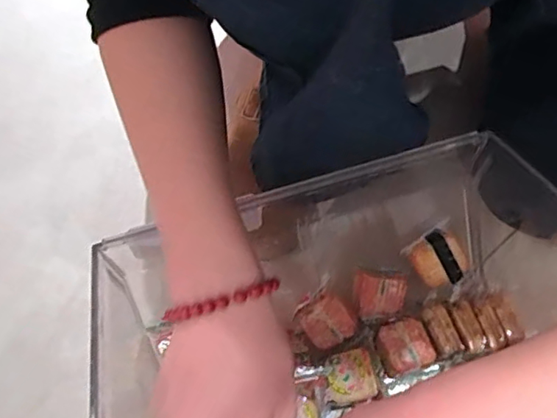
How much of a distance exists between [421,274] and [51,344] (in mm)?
327

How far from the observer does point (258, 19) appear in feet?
0.760

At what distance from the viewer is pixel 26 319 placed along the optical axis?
0.468 metres

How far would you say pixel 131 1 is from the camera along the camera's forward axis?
30.9 cm

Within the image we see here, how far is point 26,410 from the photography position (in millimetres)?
433

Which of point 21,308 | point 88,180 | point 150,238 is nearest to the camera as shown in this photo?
point 150,238

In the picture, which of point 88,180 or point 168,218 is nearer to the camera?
point 168,218

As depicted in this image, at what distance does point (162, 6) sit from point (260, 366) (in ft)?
0.706

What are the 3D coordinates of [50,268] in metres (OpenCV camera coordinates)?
(-0.213, 0.055, 0.490)

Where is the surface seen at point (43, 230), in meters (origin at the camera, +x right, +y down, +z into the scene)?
(-0.225, 0.021, 0.505)

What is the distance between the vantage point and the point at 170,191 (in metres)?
0.319

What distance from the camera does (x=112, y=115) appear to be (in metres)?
0.571

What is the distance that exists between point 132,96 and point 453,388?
0.249 m

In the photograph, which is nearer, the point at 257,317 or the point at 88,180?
the point at 257,317

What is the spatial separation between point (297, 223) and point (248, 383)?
0.162 meters

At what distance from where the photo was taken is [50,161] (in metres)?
0.548

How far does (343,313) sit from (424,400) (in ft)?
0.637

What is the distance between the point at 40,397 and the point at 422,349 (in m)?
0.314

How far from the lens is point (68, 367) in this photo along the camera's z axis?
454mm

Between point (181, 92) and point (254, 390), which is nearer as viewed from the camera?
point (254, 390)

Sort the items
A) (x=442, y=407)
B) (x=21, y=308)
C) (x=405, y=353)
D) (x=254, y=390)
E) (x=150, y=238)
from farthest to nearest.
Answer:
1. (x=21, y=308)
2. (x=405, y=353)
3. (x=150, y=238)
4. (x=254, y=390)
5. (x=442, y=407)

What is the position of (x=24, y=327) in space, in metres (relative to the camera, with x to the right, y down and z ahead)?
(-0.225, 0.105, 0.465)

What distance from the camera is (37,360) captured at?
45.1 cm
